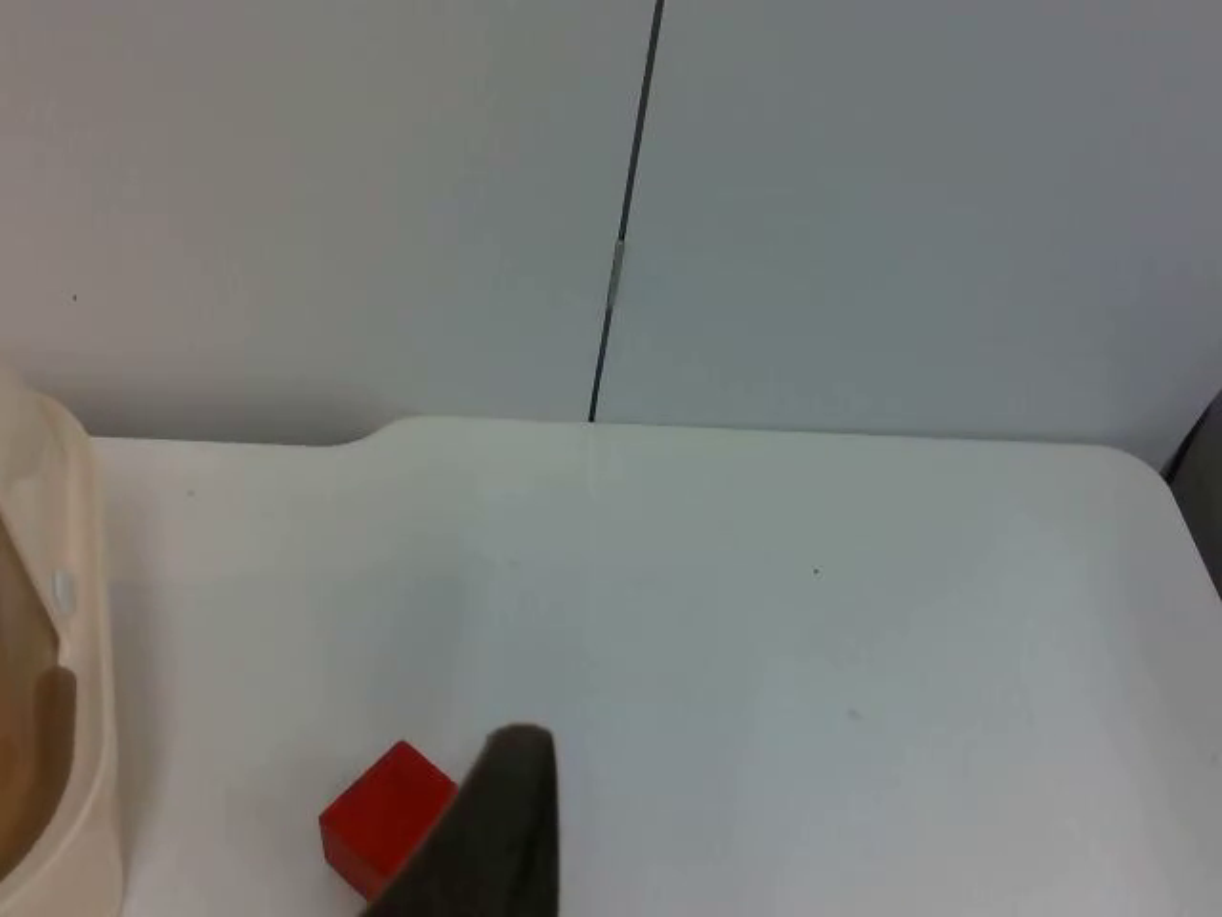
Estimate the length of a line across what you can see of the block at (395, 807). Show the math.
True size: about 6.4 cm
Endpoints: (334, 869), (436, 766)
Size in the image = sqrt((436 - 334)^2 + (869 - 766)^2) = 145 px
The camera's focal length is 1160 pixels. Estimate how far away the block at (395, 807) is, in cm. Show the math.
Depth = focal length * true size / size in the image = 1160 * 6.4 / 145 = 51.2 cm
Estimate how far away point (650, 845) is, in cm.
55.6
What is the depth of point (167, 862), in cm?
52.5
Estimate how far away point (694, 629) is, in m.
0.64
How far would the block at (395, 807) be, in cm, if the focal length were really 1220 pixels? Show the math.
Depth = focal length * true size / size in the image = 1220 * 6.4 / 145 = 53.8 cm
